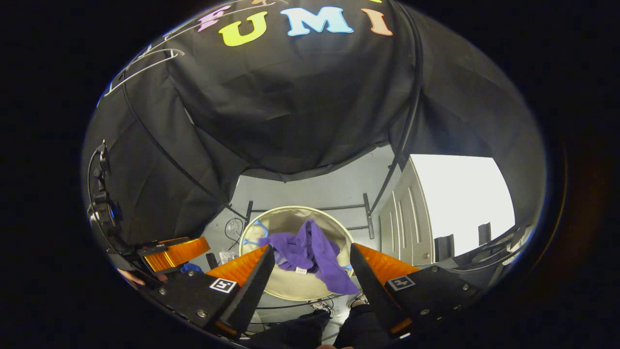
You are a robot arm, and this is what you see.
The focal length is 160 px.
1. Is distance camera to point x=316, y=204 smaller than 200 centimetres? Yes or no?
yes
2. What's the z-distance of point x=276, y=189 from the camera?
Roughly 126.1 centimetres from the viewpoint.
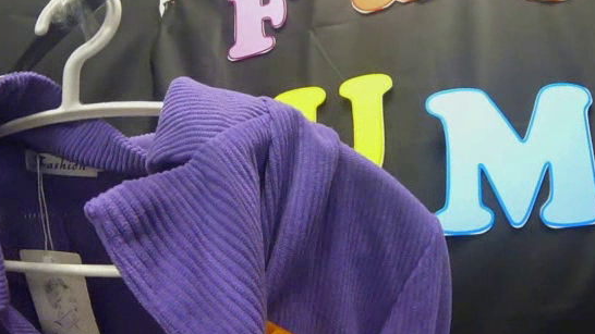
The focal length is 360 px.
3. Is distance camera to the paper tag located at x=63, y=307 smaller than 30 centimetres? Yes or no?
yes
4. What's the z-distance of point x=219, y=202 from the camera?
Roughly 11.6 centimetres from the viewpoint.
